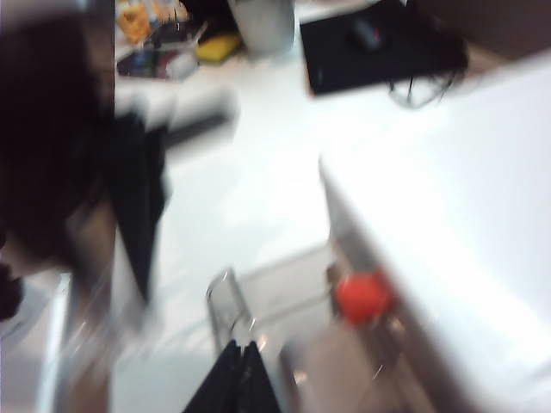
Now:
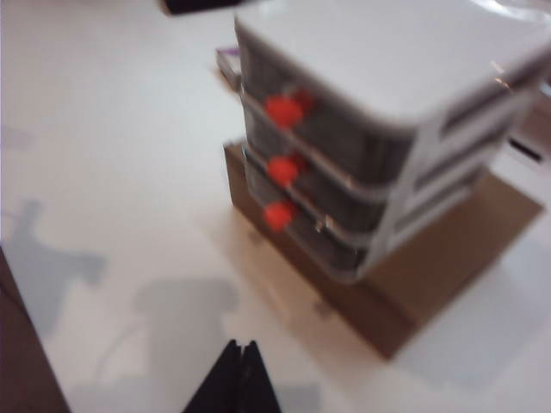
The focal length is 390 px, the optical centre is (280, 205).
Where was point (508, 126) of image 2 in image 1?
out of view
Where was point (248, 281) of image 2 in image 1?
out of view
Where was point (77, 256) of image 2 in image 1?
[174, 352]
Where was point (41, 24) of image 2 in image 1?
[203, 109]
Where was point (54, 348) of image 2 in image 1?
out of view
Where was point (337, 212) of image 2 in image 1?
out of view
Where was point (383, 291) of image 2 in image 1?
out of view
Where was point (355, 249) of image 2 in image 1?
out of view
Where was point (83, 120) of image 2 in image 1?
[215, 204]
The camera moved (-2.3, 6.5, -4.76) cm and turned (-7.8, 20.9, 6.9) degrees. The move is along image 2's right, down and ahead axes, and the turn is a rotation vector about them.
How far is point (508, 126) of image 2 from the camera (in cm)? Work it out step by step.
In image 1: out of view, so can't triangulate
Depth by eye ≈ 26.6 cm
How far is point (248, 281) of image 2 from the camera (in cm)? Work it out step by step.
In image 1: out of view, so can't triangulate
Depth by eye ≈ 38.4 cm
